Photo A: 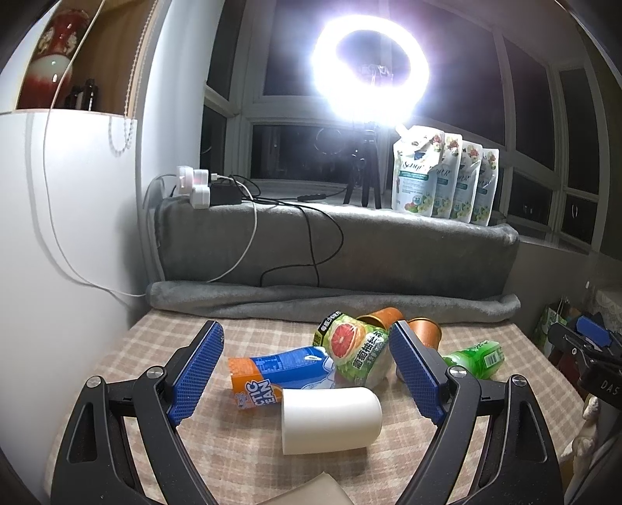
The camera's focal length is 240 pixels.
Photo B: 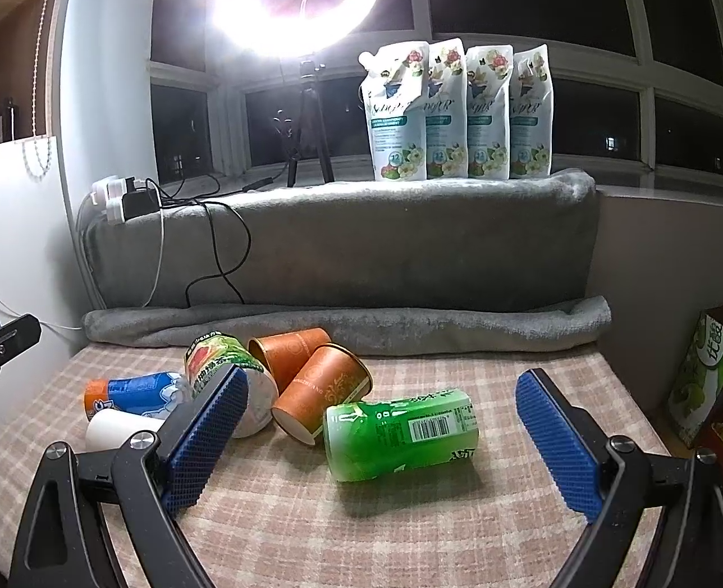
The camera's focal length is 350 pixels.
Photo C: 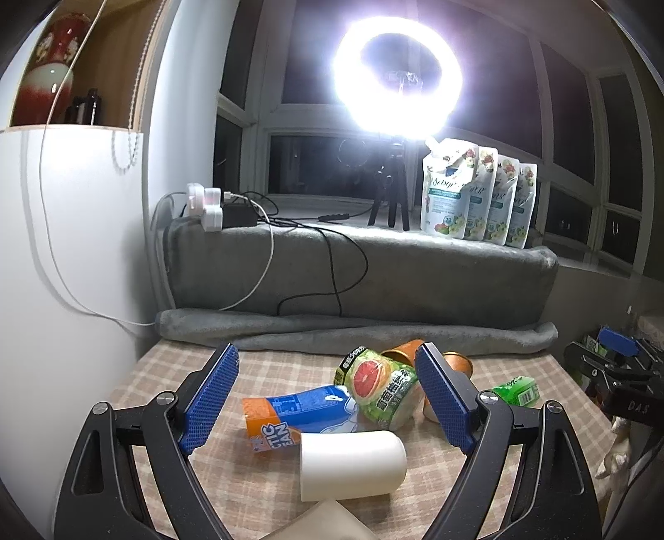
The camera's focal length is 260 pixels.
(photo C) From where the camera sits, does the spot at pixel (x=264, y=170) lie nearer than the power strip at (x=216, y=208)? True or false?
False.
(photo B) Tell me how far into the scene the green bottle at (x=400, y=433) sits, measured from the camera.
23.7 centimeters.
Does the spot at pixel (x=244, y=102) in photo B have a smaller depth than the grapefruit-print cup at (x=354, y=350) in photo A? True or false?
False.
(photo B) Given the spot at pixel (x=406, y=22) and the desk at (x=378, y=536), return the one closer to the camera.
The desk at (x=378, y=536).
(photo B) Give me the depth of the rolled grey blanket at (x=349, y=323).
41.4 centimeters.
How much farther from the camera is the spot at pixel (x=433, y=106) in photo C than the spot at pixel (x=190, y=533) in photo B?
19.5 centimeters.
